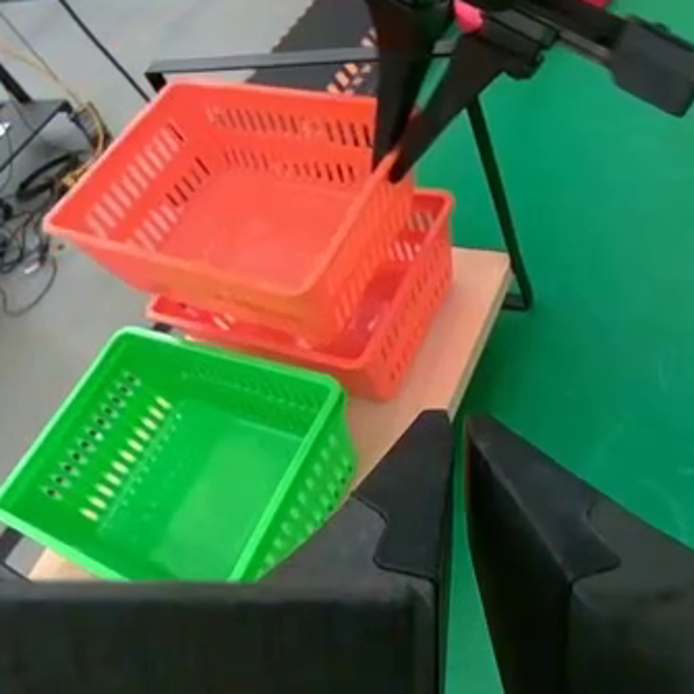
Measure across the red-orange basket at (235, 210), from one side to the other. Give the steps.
Actual size: about 11.5 cm
Opposite edges: (199, 305), (266, 87)
Apparent size = sqrt((266 - 199)^2 + (305 - 87)^2) = 228 px
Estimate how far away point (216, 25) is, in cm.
285.9
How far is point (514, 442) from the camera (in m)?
0.090
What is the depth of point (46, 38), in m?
3.444
